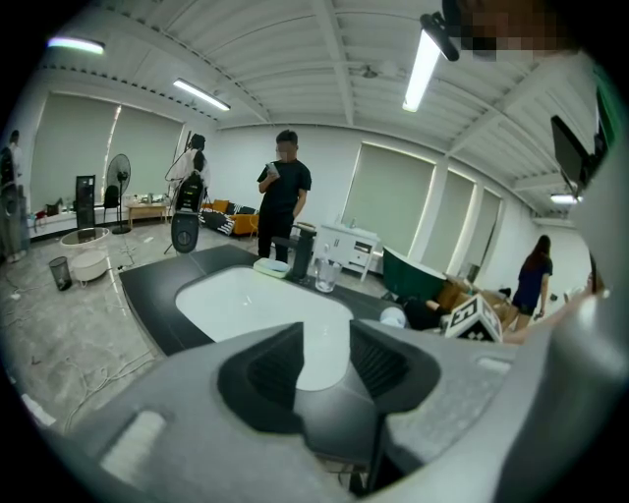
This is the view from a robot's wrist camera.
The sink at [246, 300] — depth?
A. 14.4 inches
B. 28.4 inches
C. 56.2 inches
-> A. 14.4 inches
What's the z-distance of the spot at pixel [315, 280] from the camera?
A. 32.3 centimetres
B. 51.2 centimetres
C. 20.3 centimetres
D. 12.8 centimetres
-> B. 51.2 centimetres
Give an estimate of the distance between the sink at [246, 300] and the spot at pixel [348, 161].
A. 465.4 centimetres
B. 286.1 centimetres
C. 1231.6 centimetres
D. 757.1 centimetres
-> B. 286.1 centimetres
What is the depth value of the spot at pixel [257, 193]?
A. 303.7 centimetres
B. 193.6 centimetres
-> A. 303.7 centimetres
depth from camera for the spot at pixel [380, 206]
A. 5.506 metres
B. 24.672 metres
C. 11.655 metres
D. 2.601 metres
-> D. 2.601 metres
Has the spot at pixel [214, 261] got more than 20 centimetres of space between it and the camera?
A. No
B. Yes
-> B. Yes
